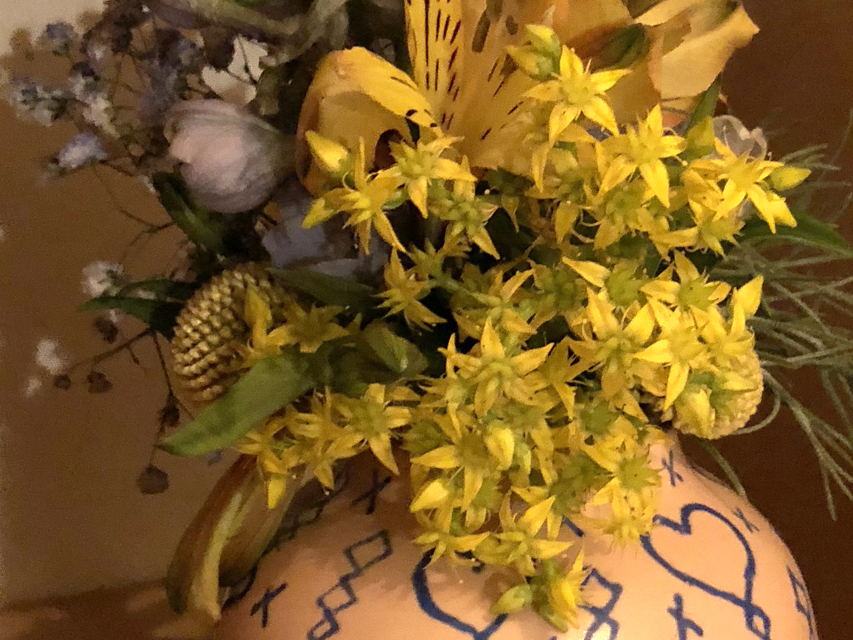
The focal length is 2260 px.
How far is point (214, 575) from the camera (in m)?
0.407
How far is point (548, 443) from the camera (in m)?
0.356
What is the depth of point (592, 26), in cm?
36.1
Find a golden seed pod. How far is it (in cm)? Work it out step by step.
Pixel: (211, 339)
Endpoints: (194, 405), (230, 268)
Size in pixels = sqrt((230 - 194)^2 + (405 - 268)^2) = 142 px
Physical size: about 2.4 cm
Distance from the camera = focal length * physical size / size in pixels = 2260 * 2.4 / 142 = 38.2 cm
